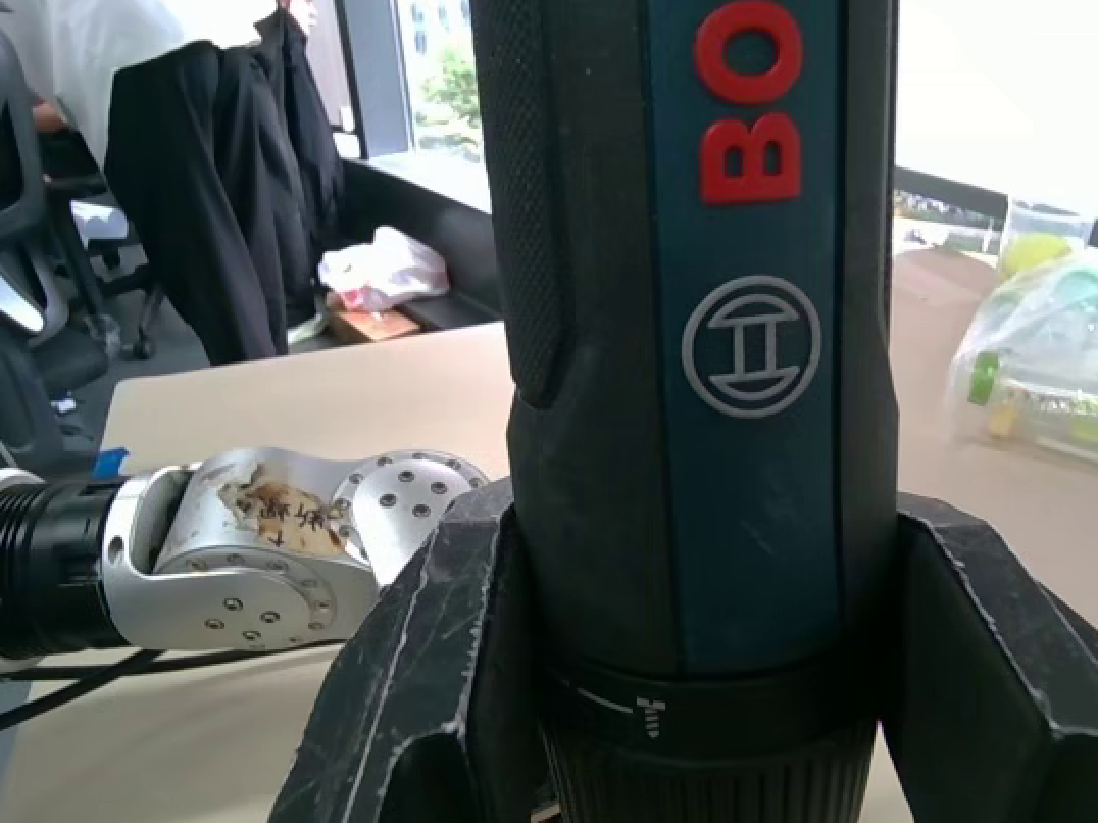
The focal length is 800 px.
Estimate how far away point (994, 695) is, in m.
0.06
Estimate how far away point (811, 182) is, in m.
0.06
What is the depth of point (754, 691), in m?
0.07
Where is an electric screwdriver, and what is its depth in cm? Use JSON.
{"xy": [684, 86], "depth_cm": 5.9}
